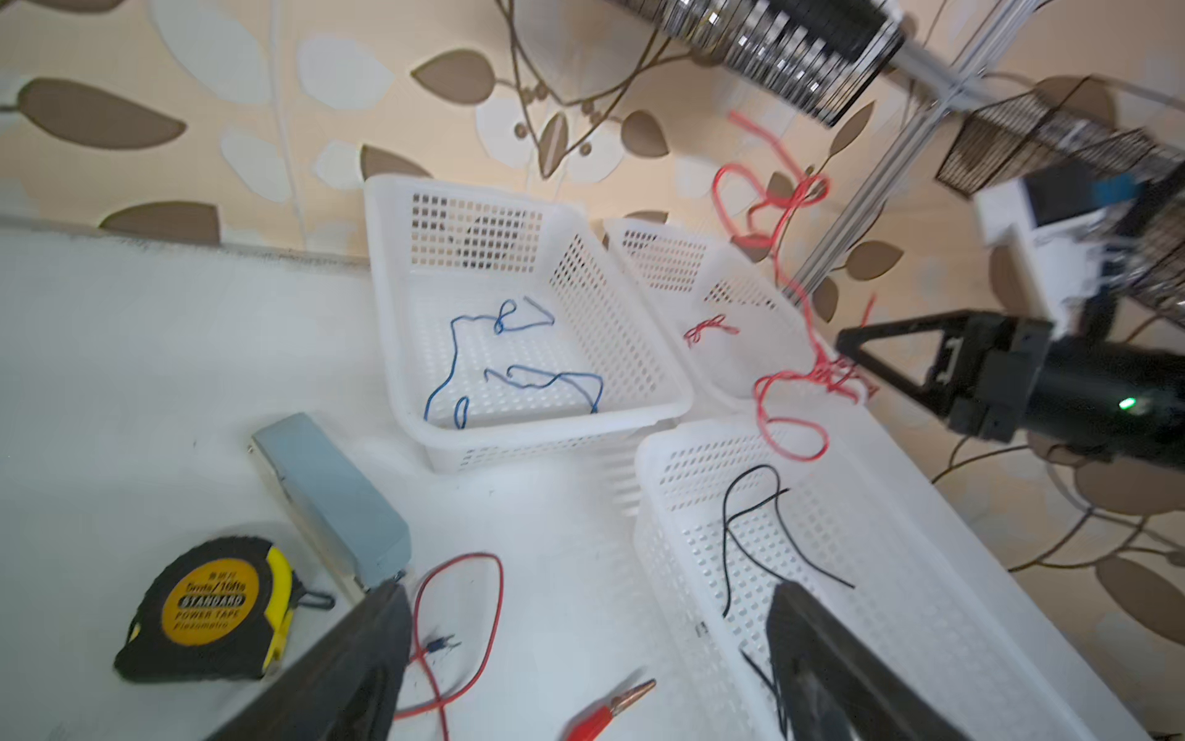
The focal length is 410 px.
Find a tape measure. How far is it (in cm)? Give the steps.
Location: (212, 621)
Edge pixels: (163, 571), (264, 673)
Span in pixels = √((264 − 163)² + (673 − 571)²) = 144 px
Physical span ≈ 8.0 cm
Distance from the camera = focal length × physical span ÷ span in pixels = 410 × 8.0 ÷ 144 = 22.8 cm
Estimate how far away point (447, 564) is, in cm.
31.7
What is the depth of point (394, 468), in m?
0.353
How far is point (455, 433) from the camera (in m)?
0.274
